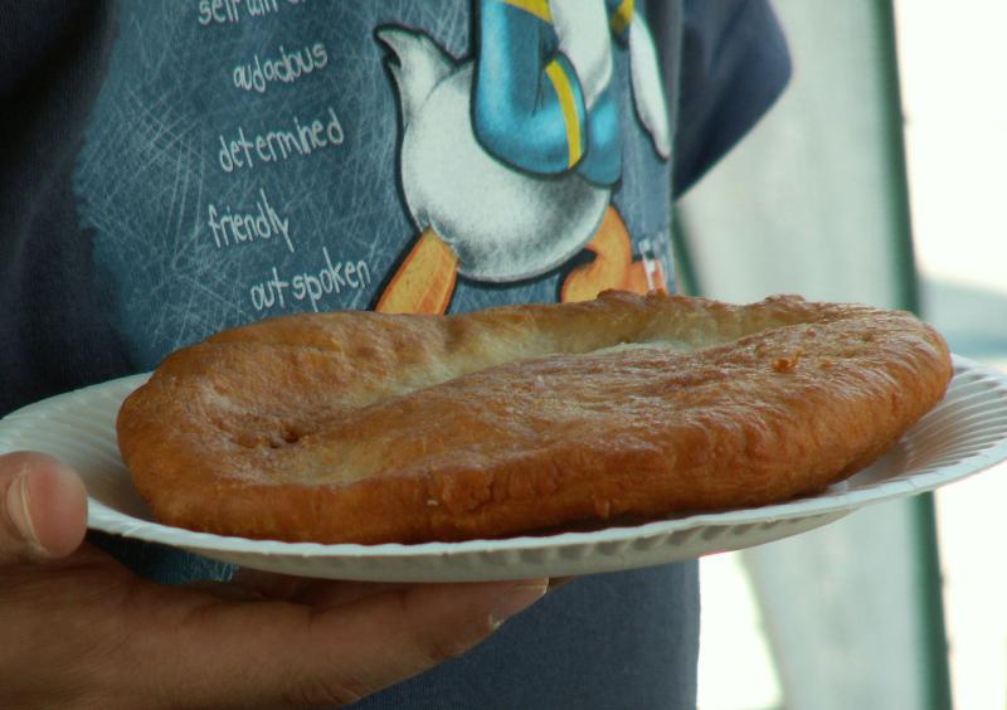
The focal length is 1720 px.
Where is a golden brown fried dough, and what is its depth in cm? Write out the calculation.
Position in the image: (521, 418)
Edge pixels: (125, 450), (949, 374)
Size in the image = √((949 - 125)² + (450 - 374)²) = 827 px
Real size ≈ 19.5 cm
Depth = focal length · real size / size in the image = 1720 · 19.5 / 827 = 40.6 cm
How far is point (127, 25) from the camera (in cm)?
47.7
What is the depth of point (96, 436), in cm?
43.5
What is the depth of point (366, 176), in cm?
51.2
